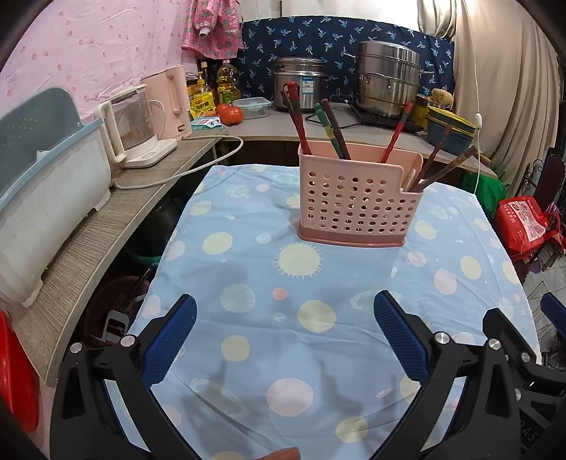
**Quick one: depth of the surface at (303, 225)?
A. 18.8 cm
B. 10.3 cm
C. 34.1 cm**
C

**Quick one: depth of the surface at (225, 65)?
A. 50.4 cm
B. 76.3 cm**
B

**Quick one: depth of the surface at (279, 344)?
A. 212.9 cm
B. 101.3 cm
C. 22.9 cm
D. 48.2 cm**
C

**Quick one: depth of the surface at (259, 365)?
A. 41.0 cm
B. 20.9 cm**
B

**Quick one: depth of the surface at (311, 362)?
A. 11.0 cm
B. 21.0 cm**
B

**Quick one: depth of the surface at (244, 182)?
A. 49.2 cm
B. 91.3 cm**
A

